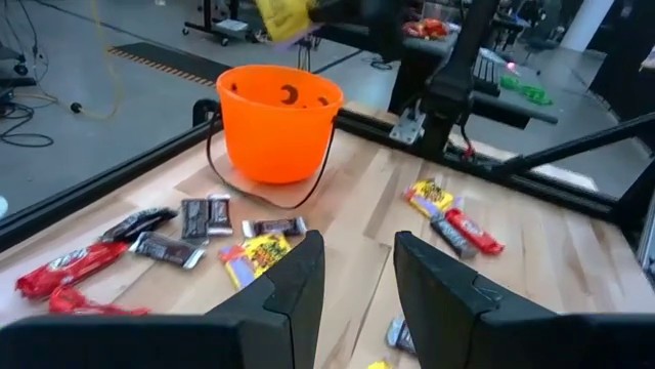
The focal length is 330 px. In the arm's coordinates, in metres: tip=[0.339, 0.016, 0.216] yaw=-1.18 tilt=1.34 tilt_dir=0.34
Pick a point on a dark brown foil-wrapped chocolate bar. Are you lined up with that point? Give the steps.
Dark brown foil-wrapped chocolate bar: at (156, 246)
Spot straight below the gripper: below the image
Offset right in the image ≈ -0.163 m
Offset up in the image ≈ 0.187 m
Image right, in the arm's axes = (cos(yaw), sin(yaw)) = (cos(-1.18), sin(-1.18)) = (0.381, -0.925)
Image up, in the arm's axes = (-sin(yaw), cos(yaw)) = (0.925, 0.381)
Move = offset right · image right + offset up · image up = -0.163 · (0.381, -0.925) + 0.187 · (0.925, 0.381) = (0.111, 0.222) m
Goal = tip + move = (0.339, 0.016) + (0.111, 0.222) = (0.450, 0.238) m
Distance to move = √(0.111² + 0.222²) = 0.248 m
Lined up (within 0.02 m)? 0.248 ≥ 0.02, so no
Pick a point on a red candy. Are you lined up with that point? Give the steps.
Red candy: at (478, 237)
Spot straight below the gripper: below the image
Offset right in the image ≈ 0.249 m
Offset up in the image ≈ 0.279 m
Image right, in the arm's axes = (cos(yaw), sin(yaw)) = (cos(-1.18), sin(-1.18)) = (0.381, -0.925)
Image up, in the arm's axes = (-sin(yaw), cos(yaw)) = (0.925, 0.381)
Move = offset right · image right + offset up · image up = 0.249 · (0.381, -0.925) + 0.279 · (0.925, 0.381) = (0.353, -0.124) m
Goal = tip + move = (0.339, 0.016) + (0.353, -0.124) = (0.692, -0.108) m
Distance to move = √(0.353² + (-0.124)²) = 0.374 m
Lined up (within 0.02 m)? 0.374 ≥ 0.02, so no
